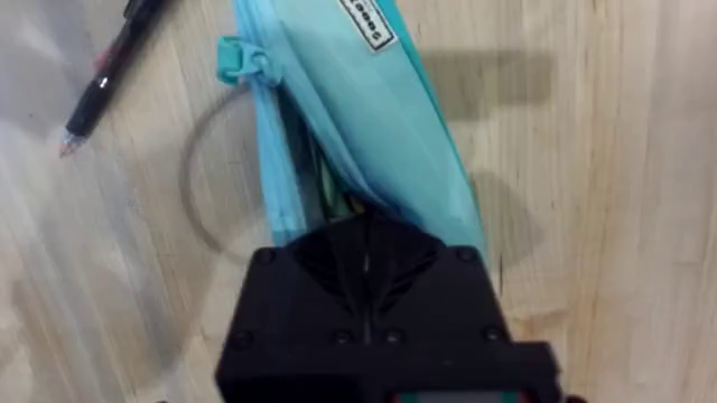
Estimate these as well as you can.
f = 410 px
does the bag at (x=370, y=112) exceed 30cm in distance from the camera no
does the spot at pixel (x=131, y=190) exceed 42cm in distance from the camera no
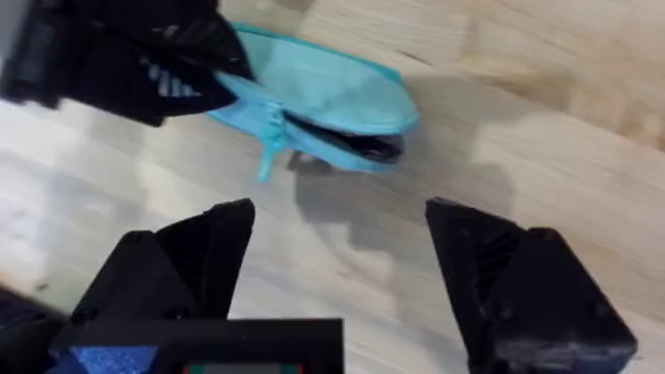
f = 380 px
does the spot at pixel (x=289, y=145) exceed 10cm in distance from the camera yes
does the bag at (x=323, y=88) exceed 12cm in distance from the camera yes
